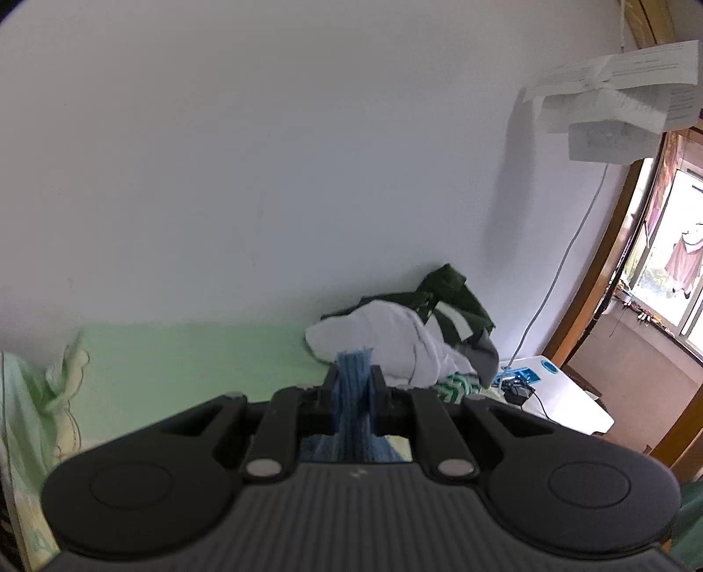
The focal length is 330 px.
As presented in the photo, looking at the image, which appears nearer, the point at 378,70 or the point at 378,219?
the point at 378,70

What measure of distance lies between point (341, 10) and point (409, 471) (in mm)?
549

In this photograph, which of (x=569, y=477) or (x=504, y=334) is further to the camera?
(x=504, y=334)

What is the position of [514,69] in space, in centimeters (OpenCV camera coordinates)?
(32.9, -48.8, 53.6)

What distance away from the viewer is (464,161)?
2.014 feet

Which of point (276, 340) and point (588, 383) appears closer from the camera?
point (276, 340)

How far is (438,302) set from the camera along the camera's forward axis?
0.66 meters

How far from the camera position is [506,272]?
885mm

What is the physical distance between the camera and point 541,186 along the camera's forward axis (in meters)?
0.77

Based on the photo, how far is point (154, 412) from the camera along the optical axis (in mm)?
333

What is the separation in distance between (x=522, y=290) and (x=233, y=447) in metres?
1.06

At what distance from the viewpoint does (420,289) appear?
71.2 centimetres

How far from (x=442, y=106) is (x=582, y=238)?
35.21 inches

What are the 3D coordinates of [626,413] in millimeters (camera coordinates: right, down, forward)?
(2209, 993, 1958)

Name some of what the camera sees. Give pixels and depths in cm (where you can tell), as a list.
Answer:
- green sheet [176, 361]: 42.6 cm
- white side table [567, 396]: 104.3 cm
- garment [354, 396]

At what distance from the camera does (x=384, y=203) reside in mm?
586

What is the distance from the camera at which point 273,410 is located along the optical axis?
3.40 inches

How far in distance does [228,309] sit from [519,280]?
826mm
